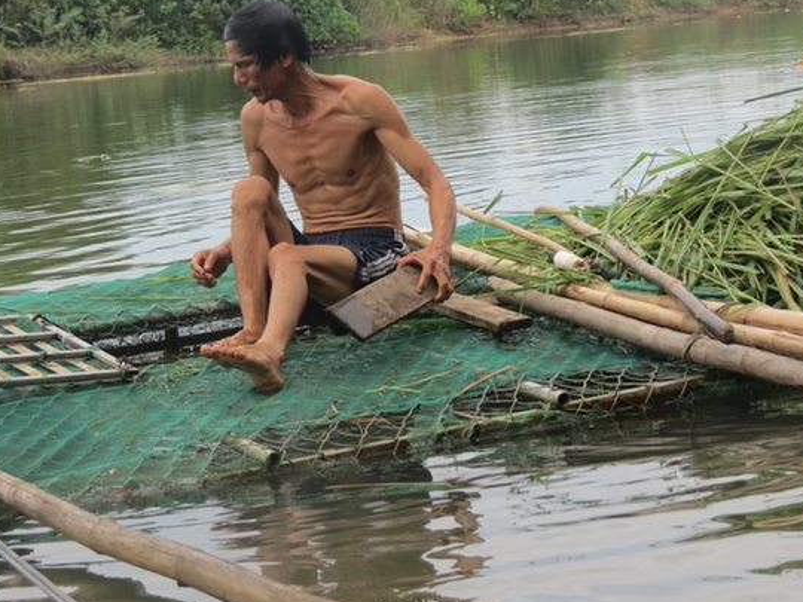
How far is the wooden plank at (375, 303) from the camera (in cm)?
391.0
